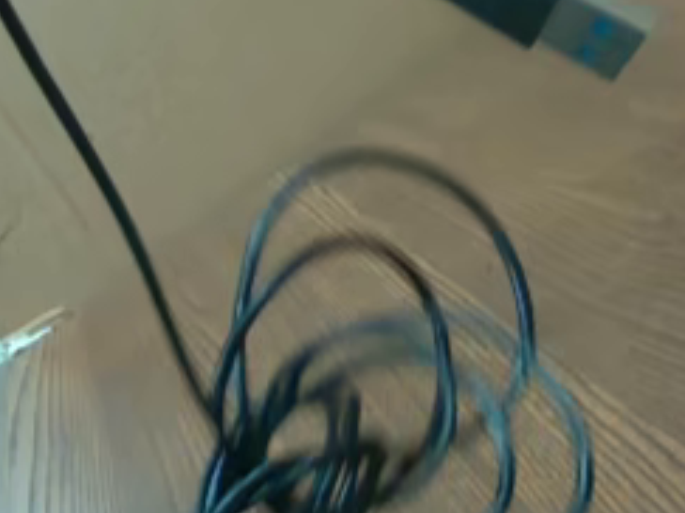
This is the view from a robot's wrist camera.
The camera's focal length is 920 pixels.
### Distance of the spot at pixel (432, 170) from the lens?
Its depth is about 0.808 m.

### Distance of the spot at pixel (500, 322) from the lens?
Its depth is about 0.585 m.

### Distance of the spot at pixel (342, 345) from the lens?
Its depth is about 0.651 m.

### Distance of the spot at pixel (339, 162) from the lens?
Its depth is about 0.917 m.

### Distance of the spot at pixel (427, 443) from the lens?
Its depth is about 0.524 m.

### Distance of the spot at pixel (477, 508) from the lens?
Its depth is about 0.470 m.

